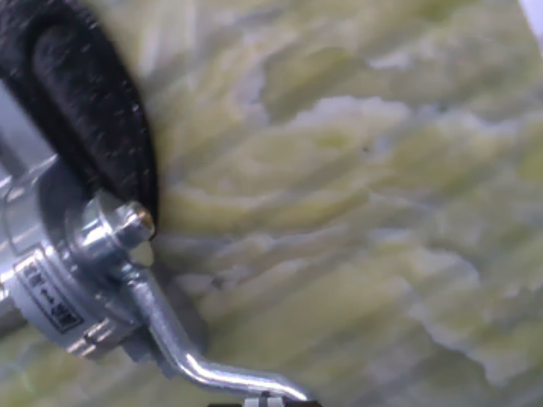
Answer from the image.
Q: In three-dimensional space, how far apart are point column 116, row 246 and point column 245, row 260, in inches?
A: As the crow flies, point column 116, row 246 to point column 245, row 260 is 3.6 in.
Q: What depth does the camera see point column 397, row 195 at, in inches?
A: Point column 397, row 195 sits 13.0 in from the camera.
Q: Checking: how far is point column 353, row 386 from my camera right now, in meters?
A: The camera sees point column 353, row 386 at a depth of 0.355 m.
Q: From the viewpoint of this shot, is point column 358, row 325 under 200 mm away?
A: no
